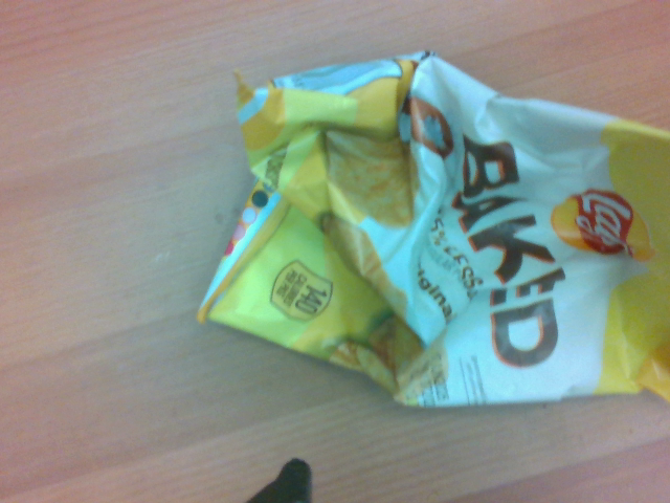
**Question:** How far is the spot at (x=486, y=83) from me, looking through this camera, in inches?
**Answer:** About 8.7 inches

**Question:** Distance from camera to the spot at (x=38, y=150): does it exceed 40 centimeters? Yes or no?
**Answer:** No

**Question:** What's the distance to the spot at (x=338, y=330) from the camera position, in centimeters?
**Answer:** About 19.7 centimeters

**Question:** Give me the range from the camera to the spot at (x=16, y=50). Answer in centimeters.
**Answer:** About 21.3 centimeters

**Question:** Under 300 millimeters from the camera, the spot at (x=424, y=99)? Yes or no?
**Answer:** Yes

